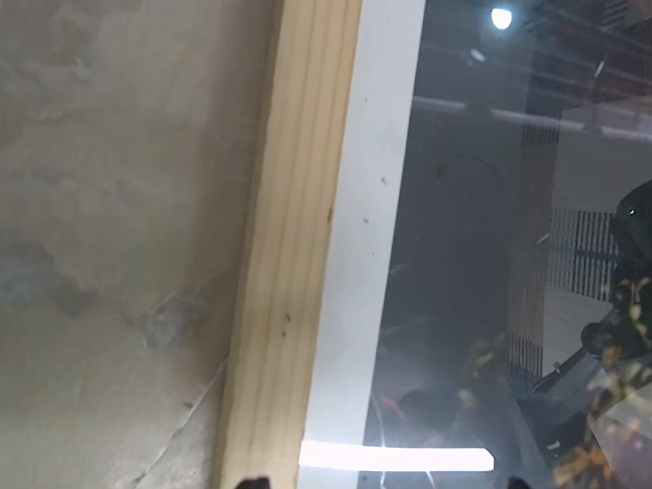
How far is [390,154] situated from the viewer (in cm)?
15.4

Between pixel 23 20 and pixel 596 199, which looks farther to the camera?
pixel 596 199

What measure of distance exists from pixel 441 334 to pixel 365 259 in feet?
0.116

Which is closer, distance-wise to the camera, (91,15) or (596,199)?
(91,15)

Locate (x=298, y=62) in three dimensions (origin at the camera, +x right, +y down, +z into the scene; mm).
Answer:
(-7, -49, 145)

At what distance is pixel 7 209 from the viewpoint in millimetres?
134

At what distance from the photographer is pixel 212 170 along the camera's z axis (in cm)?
14.4

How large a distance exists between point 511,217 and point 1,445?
15.6 cm

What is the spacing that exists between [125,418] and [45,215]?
5.4 centimetres

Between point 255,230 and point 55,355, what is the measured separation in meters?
0.057

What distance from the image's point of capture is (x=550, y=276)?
17.1cm

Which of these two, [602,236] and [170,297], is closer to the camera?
[170,297]

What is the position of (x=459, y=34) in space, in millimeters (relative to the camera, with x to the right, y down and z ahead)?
(43, -64, 155)

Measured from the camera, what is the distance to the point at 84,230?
138mm

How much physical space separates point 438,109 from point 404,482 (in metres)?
0.113

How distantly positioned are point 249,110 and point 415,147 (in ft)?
0.167

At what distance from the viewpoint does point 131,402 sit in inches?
5.69

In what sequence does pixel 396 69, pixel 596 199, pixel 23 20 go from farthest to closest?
pixel 596 199 → pixel 396 69 → pixel 23 20

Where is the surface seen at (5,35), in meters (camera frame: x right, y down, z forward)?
(-0.076, -0.048, 0.130)

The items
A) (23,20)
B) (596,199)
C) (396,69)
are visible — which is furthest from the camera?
(596,199)

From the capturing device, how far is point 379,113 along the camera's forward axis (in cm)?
15.2

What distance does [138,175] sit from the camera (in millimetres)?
140

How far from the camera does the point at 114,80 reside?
0.137 meters
